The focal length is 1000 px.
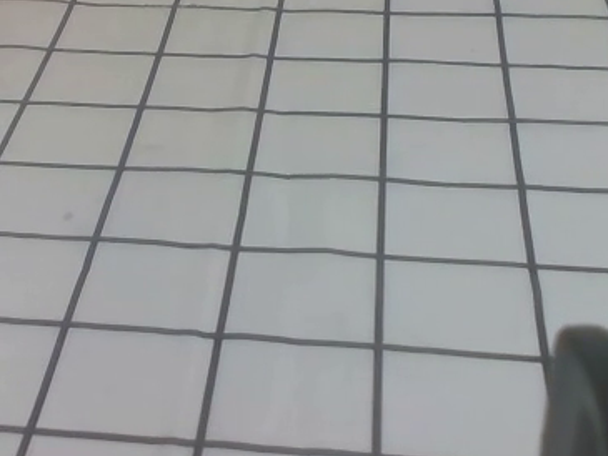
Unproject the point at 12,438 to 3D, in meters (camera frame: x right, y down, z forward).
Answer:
(-0.080, 0.058, 0.274)

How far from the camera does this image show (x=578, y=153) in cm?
36.8

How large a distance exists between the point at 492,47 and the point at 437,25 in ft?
0.09

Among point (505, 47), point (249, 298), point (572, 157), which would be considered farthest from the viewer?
point (505, 47)

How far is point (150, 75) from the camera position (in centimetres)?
40.6

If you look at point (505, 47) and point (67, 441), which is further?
point (505, 47)

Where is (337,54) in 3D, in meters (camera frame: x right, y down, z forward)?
(0.014, -0.073, 0.418)

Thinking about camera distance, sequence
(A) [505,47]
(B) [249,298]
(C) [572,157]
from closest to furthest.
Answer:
1. (B) [249,298]
2. (C) [572,157]
3. (A) [505,47]

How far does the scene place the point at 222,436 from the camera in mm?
275

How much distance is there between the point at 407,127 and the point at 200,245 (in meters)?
0.10

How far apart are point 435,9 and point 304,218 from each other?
0.15 meters

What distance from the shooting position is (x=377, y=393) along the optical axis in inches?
11.29

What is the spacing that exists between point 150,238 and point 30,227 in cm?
4.2

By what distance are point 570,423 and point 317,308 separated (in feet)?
0.66

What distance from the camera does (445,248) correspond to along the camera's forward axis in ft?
1.09

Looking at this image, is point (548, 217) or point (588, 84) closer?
point (548, 217)

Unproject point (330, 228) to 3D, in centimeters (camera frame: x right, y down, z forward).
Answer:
(0.9, 0.0, 33.8)

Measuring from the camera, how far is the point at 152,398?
28.4 cm

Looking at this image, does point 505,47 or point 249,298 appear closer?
point 249,298

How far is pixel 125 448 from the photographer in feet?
0.89

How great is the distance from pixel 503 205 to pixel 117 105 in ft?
0.50

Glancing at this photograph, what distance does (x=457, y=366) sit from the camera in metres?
0.29

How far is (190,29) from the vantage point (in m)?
0.43
